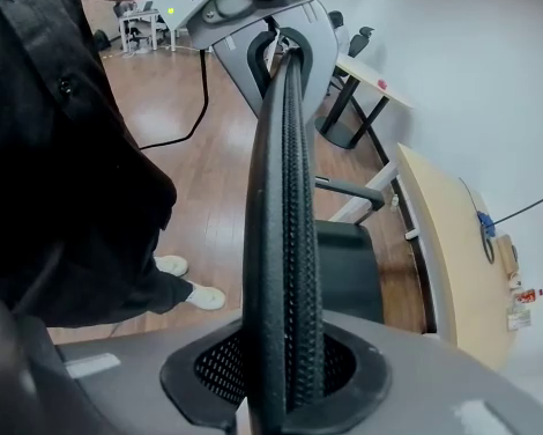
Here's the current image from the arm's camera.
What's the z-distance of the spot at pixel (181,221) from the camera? 1.03 metres
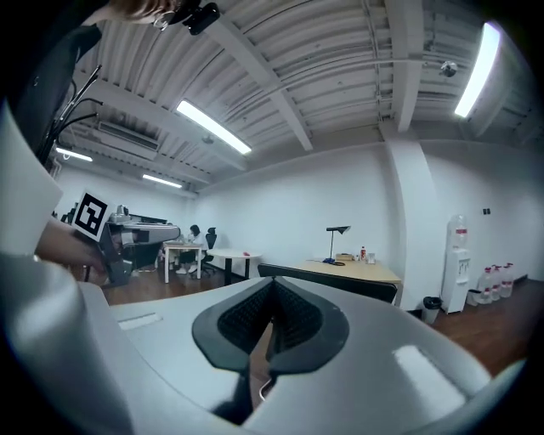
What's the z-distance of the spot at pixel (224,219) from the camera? 3.51 metres
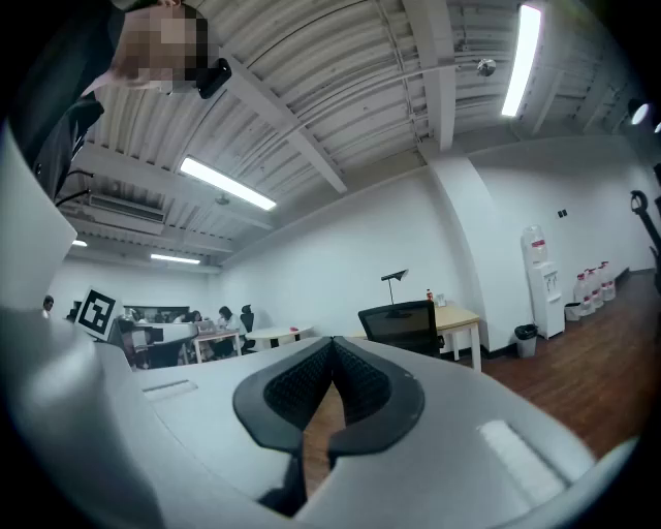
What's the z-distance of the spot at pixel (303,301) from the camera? 2.74 metres
